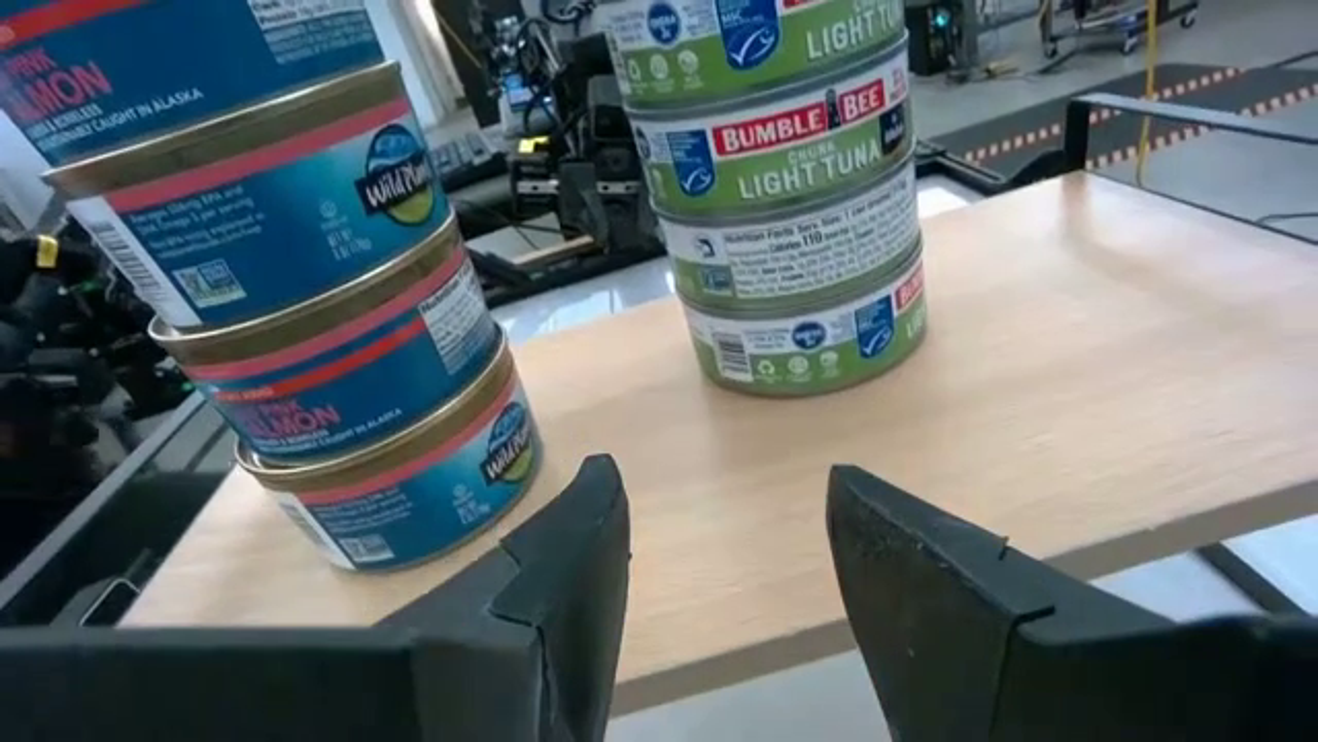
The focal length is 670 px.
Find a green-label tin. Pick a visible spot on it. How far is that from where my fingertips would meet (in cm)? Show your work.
Where the fingertips would meet: at (732, 488), depth ≈ 10.9 cm
Green-label tin: at (752, 155), depth ≈ 17.7 cm
Forward = object depth - fingertip depth = 17.7 - 10.9 = 6.8 cm
Right of the fingertips ≈ 1.2 cm
Down from the fingertips ≈ -7.7 cm
Distance = √(forward² + right² + down²) = √(6.8² + 1.2² + (-7.7)²) = 10.3 cm
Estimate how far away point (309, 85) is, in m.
0.143
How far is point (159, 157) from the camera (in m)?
0.132
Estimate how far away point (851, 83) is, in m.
0.171
